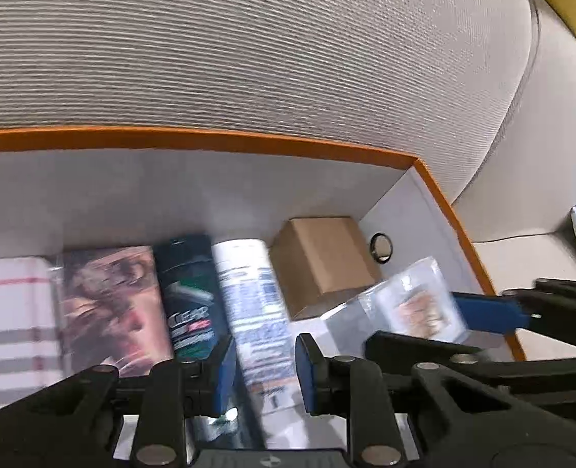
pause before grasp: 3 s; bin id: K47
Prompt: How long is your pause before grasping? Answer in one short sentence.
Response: The pause before grasping is 3 seconds.

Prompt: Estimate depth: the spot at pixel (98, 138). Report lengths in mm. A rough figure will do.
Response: approximately 137 millimetres

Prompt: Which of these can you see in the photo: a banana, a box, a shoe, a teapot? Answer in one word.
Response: Box

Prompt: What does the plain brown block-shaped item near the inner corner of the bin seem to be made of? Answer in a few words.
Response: Brown cardboard

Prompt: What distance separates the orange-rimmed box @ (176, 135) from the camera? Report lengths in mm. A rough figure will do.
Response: approximately 154 millimetres

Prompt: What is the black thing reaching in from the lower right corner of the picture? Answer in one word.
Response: Gripper

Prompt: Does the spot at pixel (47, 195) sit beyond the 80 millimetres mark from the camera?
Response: yes

